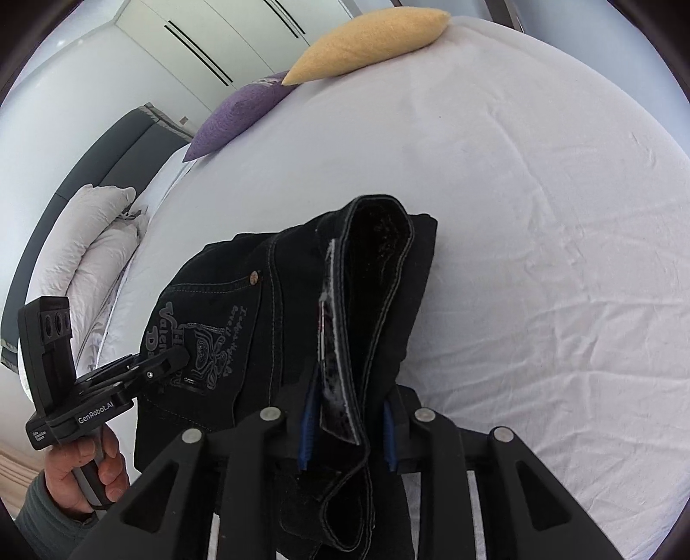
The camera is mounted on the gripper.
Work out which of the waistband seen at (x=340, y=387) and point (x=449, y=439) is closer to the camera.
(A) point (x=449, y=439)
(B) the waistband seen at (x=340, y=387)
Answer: (A)
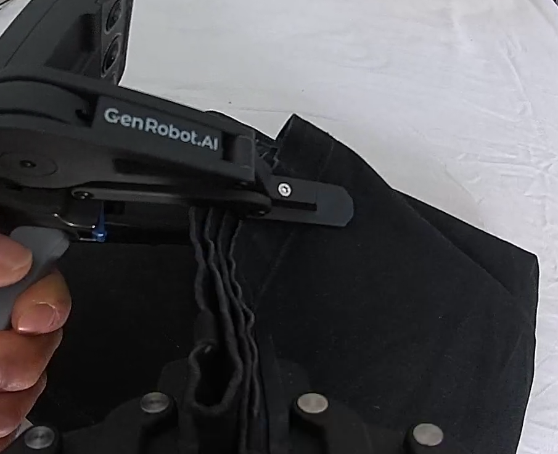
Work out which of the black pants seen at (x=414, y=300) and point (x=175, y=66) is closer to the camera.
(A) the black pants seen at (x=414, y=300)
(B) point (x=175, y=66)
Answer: (A)
